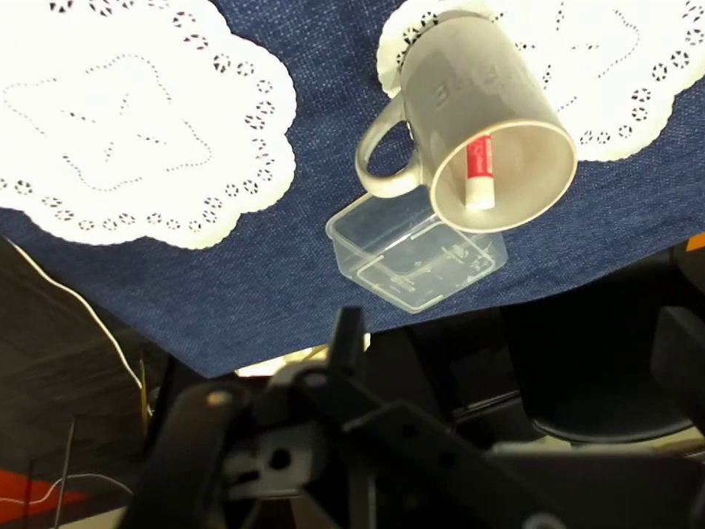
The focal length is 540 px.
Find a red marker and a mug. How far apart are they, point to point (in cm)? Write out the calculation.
Red marker: pixel (479, 186), depth ≈ 33.1 cm
Mug: pixel (472, 96), depth ≈ 29.6 cm
Offset in the image plane ≈ 4.5 cm
Depth offset = 33.1 - 29.6 = 3.5 cm
Distance = sqrt(offset in the image plane^2 + depth offset^2) = sqrt(4.5^2 + 3.5^2) = 5.7 cm
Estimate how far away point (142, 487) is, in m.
0.085
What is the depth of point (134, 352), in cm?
181.9
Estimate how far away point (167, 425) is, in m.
0.100
